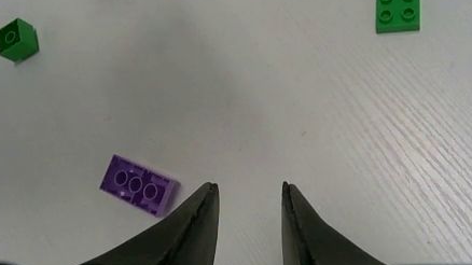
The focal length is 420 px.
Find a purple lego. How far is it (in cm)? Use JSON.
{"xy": [134, 183], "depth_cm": 34.3}
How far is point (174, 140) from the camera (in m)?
0.36
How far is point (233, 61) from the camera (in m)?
0.36
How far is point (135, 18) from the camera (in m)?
0.41
